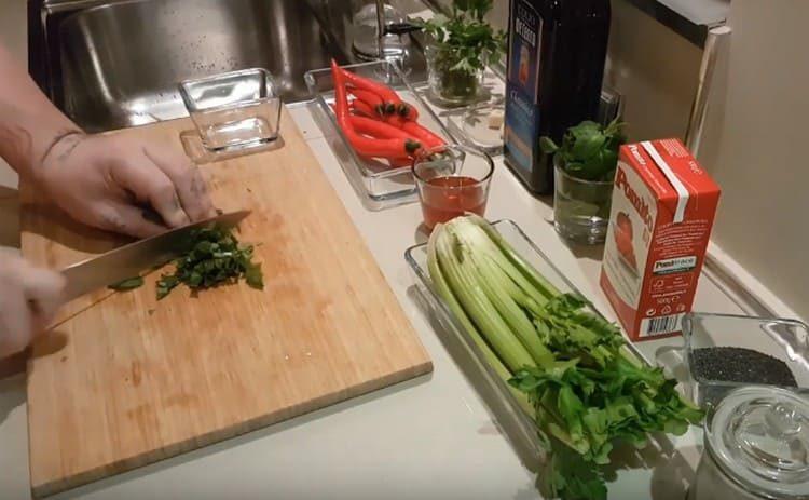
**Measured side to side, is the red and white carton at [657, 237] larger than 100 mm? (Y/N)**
N

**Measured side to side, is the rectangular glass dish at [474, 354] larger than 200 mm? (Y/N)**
N

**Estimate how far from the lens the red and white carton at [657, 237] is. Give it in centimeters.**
93.9 cm.

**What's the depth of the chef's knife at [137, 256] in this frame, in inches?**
42.2 in from the camera.

